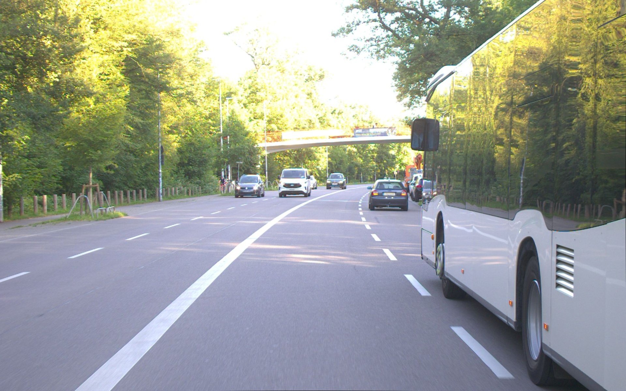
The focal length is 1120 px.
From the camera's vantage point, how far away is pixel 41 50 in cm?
3680

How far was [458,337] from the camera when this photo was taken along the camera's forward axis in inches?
422

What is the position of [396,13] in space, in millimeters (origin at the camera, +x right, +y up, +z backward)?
(4603, 9493, -60017)

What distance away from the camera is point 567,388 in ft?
24.3

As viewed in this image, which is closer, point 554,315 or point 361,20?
point 554,315

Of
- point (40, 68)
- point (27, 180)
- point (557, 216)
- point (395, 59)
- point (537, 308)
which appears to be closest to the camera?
point (557, 216)

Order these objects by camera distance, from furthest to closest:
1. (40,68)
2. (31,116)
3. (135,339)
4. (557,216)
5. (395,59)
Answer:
(395,59) → (40,68) → (31,116) → (135,339) → (557,216)

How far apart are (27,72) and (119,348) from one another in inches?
1209

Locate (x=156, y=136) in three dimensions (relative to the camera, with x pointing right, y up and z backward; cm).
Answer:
(-968, 344, -6986)

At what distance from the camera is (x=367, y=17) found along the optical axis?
184ft

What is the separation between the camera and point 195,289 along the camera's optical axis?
1489cm

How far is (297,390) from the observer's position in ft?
26.2

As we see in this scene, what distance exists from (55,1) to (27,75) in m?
3.58

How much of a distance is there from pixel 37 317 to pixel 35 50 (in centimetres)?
2760

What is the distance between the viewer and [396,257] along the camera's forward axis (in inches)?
828

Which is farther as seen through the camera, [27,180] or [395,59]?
[395,59]

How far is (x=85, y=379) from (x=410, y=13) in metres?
48.8

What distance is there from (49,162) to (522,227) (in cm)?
4637

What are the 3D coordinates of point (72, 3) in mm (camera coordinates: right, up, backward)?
(-8023, 6299, -37594)

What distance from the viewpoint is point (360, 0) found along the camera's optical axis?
62.8 meters

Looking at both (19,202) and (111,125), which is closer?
(111,125)

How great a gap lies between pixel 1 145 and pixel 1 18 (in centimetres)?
443

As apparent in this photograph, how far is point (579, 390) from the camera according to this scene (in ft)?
23.2
